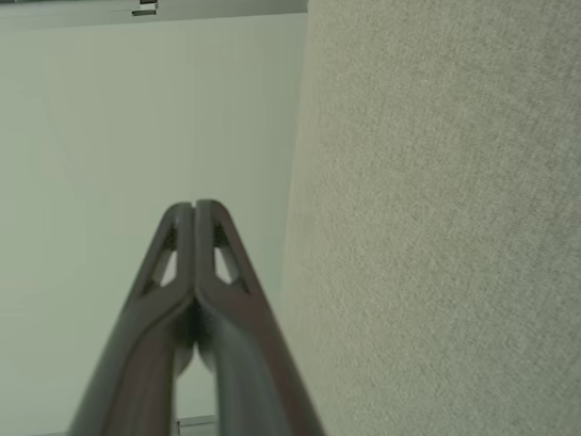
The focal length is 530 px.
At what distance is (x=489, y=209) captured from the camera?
22.8 cm

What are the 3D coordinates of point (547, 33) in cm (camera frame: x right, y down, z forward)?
(8.4, -6.1, 18.9)

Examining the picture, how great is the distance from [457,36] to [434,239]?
0.091 meters

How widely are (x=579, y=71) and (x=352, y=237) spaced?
0.635 feet

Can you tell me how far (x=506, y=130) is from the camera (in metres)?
0.214

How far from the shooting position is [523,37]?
0.199 metres

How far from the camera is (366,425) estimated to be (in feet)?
1.180

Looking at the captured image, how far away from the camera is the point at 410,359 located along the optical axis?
0.297 metres

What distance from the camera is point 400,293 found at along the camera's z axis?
0.985 ft

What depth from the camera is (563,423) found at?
0.682 ft

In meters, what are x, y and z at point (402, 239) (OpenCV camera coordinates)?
(0.056, 0.010, 0.293)

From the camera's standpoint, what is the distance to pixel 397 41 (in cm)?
28.2

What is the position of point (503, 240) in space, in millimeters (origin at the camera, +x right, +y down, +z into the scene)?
(79, 8, 222)

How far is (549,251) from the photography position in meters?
0.202
